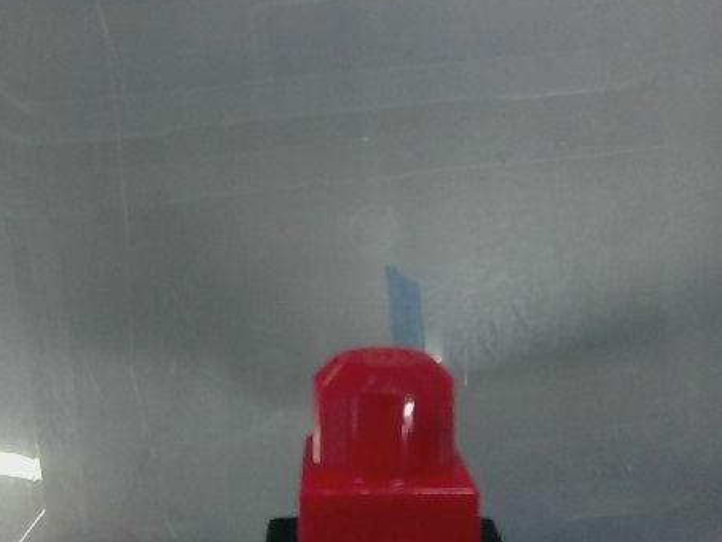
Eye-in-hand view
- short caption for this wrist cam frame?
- Red gripper part over scuffed grey surface
- How much farther from the viewer is pixel column 243, row 530 than the point at column 389, row 494? A rough figure will do.
- 99 mm
- For the log: distance between pixel column 239, row 155 and the point at column 389, row 494? A rough figure will do.
- 118 mm
- Give me the range from the camera to pixel column 509, row 90. A rough figure will do.
- 218 mm
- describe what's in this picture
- A red, block-shaped part, likely the gripper's, sticks up from the bottom edge in front of a scratched grey surface with a small blue strip on it.
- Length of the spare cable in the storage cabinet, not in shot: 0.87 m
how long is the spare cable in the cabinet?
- The spare cable is 0.87 m long.
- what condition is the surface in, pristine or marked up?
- scratched and scuffed
- What's the camera's distance to pixel column 440, row 31? A rough figure will do.
- 214 mm
